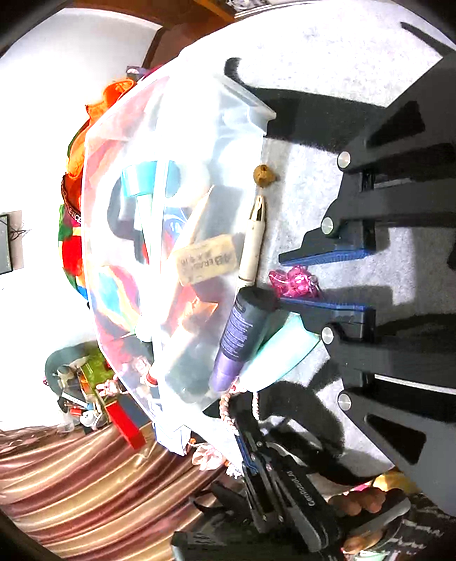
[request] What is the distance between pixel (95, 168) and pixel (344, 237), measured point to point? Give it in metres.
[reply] 0.221 meters.
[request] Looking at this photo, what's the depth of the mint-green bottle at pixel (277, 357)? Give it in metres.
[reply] 0.130 meters.
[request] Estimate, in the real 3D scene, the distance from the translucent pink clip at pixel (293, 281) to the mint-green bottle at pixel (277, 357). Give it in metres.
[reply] 0.048 meters.
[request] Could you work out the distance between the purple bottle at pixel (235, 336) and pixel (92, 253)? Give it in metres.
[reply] 0.176 meters.
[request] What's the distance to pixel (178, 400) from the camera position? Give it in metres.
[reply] 0.138 meters.
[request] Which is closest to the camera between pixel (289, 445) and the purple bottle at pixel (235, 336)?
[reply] The purple bottle at pixel (235, 336).
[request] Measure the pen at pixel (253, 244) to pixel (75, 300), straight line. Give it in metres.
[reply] 1.855 meters.
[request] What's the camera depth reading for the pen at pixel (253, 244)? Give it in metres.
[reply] 0.133 meters.
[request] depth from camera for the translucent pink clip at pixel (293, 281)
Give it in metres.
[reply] 0.123 meters.
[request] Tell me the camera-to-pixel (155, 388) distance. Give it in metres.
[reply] 0.197 meters.
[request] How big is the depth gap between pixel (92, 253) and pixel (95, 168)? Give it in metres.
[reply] 0.033 meters.
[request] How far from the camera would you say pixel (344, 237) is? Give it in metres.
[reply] 0.071 meters.
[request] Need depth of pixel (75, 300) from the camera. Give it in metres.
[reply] 1.441 meters.
